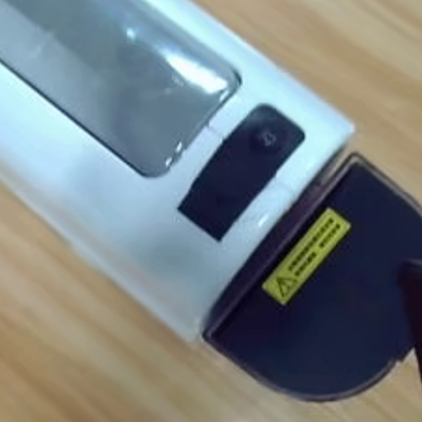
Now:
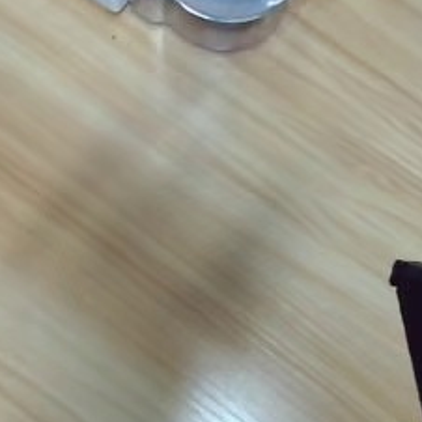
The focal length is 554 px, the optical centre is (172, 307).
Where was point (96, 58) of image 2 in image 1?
[179, 379]
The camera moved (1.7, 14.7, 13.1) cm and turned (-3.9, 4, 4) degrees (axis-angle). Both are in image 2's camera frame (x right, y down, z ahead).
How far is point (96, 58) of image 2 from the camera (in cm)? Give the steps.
Same point in image 1: (179, 379)
Lens distortion: small
With the camera's turn undone = (179, 379) rotated by (3.9, -4, -4) degrees = (144, 342)
Disparity in y = 342 - 58 = 284 px
Pixels from centre = 342 - 307 = 35 px
Depth = (focal length · move down - pixels from centre · move ahead) / disparity = (554 · 14.7 - 35 · 13.1) / 284 = (8143.8 - 458.5) / 284 = 7685.3 / 284 = 27.1 cm
